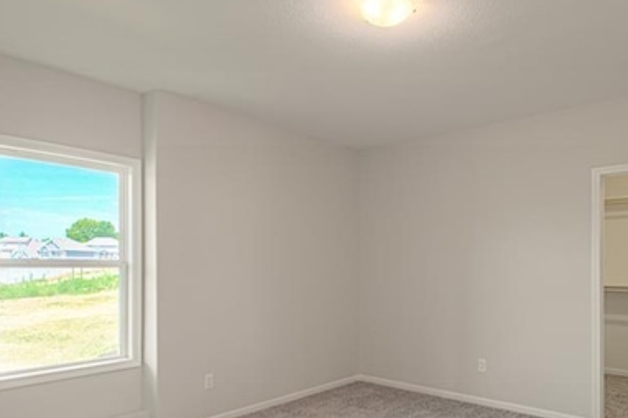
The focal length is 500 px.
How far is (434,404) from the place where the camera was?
4584 mm

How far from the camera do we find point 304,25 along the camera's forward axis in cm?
296

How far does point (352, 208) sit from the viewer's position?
5821 mm

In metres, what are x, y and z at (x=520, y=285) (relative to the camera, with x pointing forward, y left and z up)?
(4.36, -1.89, -0.70)

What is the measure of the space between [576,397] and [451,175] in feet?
7.76

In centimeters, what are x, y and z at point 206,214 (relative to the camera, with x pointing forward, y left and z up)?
(440, 88, -6)

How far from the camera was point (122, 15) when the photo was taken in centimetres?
297

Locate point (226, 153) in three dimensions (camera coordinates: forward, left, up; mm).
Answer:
(4582, 741, 465)

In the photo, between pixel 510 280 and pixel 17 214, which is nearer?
pixel 17 214

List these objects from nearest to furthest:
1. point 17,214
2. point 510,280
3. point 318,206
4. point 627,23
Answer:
point 627,23, point 17,214, point 510,280, point 318,206

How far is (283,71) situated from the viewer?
3667mm

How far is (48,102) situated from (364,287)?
11.5 feet

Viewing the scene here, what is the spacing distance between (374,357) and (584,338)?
2359 millimetres

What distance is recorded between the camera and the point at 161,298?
159 inches

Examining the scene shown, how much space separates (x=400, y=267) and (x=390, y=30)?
9.78 feet

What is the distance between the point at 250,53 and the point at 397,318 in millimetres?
3230

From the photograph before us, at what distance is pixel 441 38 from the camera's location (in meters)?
3.03

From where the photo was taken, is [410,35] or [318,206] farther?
[318,206]

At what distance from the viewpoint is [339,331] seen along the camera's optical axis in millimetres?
5509

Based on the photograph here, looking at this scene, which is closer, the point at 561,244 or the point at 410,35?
the point at 410,35

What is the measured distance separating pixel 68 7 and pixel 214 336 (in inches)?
103

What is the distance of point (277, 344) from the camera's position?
15.9 ft

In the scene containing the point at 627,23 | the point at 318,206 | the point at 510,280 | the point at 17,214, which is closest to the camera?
the point at 627,23
